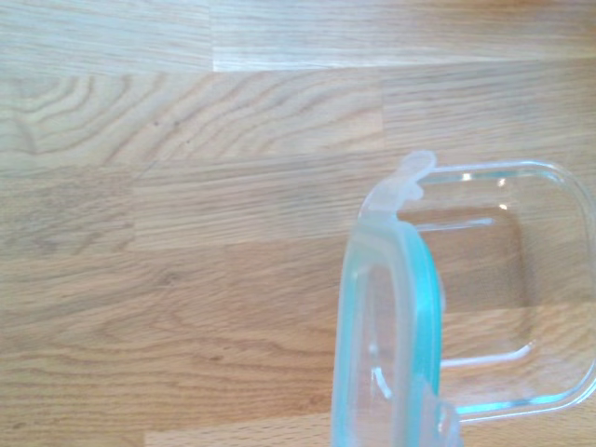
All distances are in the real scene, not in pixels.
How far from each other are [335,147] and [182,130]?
9.0 cm

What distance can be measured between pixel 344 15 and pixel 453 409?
0.242m

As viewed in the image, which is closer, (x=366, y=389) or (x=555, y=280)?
(x=366, y=389)

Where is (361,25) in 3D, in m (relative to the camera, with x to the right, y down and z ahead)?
(0.034, -0.122, 0.341)

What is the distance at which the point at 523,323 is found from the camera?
33.9cm

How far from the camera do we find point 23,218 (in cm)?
31.2

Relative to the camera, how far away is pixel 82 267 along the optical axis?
313mm

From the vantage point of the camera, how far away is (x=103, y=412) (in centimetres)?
31.0

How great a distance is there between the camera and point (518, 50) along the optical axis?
35.1 cm

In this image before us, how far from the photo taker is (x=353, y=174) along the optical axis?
334 mm

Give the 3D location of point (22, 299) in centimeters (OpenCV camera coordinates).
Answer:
(-15.5, 4.0, 30.9)

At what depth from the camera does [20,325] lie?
1.011ft

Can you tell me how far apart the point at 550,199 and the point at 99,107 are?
27.4 cm

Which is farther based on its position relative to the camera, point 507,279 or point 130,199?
point 507,279

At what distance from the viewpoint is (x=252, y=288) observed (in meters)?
0.323

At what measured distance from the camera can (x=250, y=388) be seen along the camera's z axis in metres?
0.320

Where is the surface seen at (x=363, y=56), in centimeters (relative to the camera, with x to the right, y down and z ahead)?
(3.5, -10.3, 34.0)

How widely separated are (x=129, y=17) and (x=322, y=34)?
112mm

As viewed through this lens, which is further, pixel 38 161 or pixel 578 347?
pixel 578 347

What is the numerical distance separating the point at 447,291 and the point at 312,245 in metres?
0.086

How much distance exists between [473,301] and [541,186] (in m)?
0.083
